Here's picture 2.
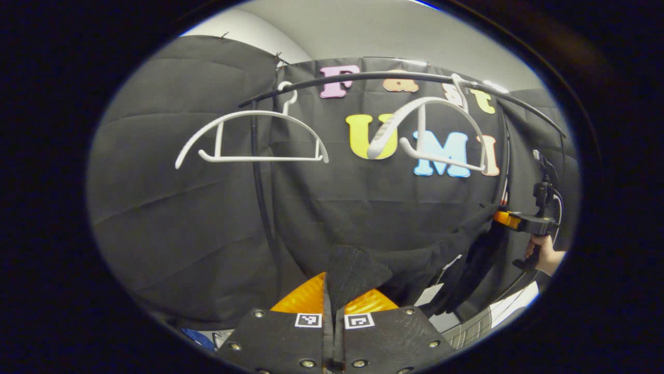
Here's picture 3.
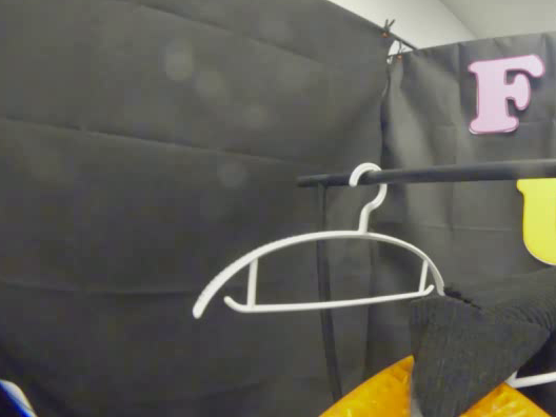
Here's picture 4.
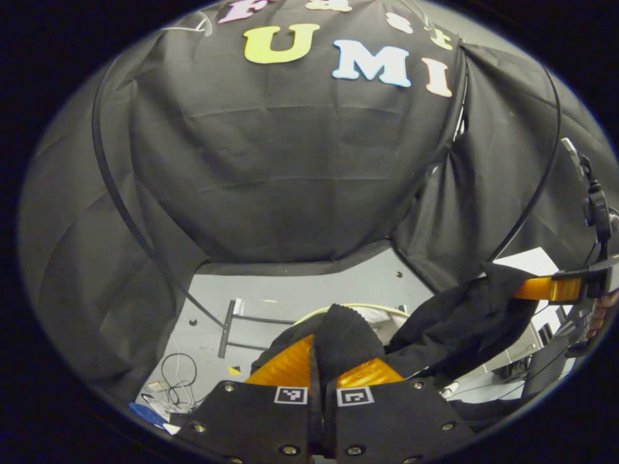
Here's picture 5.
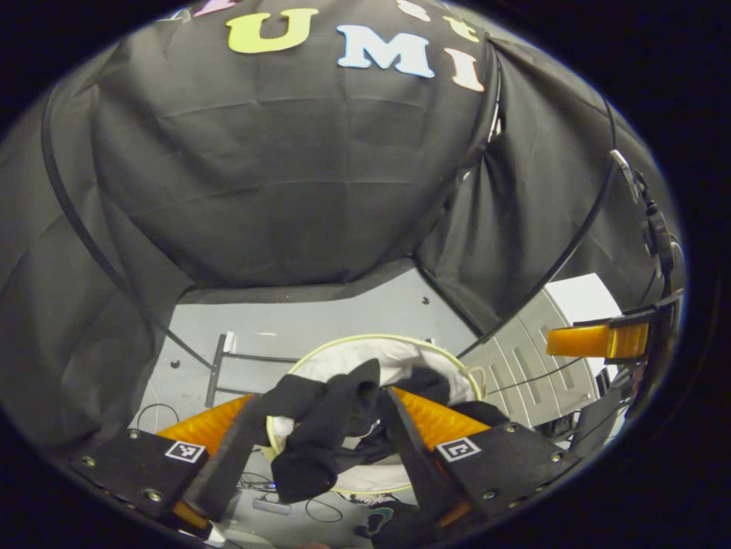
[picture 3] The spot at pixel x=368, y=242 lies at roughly 1139mm from the camera.
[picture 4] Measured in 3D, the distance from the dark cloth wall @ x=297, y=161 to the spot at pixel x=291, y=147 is 72mm.
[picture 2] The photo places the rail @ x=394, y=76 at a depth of 210mm.
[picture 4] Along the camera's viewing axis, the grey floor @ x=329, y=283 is 1039mm out.
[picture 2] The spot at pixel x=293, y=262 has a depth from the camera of 1088mm.
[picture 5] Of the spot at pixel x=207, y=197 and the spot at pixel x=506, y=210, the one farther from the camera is the spot at pixel x=506, y=210.
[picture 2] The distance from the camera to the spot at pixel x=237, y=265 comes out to 693mm.
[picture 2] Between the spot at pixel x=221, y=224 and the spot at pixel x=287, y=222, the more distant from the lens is the spot at pixel x=287, y=222.
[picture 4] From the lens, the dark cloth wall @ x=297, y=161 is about 783mm away.
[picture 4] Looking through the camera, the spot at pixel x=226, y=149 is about 702mm away.
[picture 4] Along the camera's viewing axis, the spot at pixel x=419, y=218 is 1074mm out.
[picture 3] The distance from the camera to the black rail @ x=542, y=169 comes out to 219mm.
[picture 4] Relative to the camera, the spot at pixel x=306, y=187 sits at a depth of 853mm.
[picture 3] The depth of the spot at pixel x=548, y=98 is 790mm.
